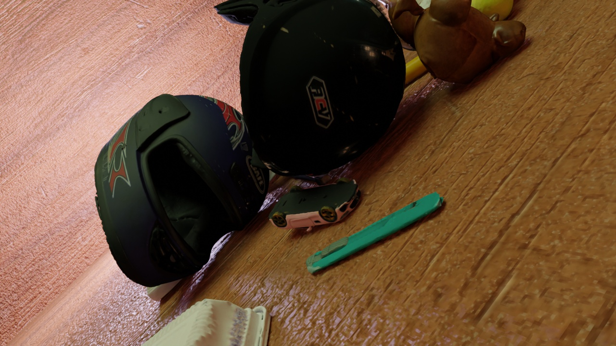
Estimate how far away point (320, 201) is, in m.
0.482
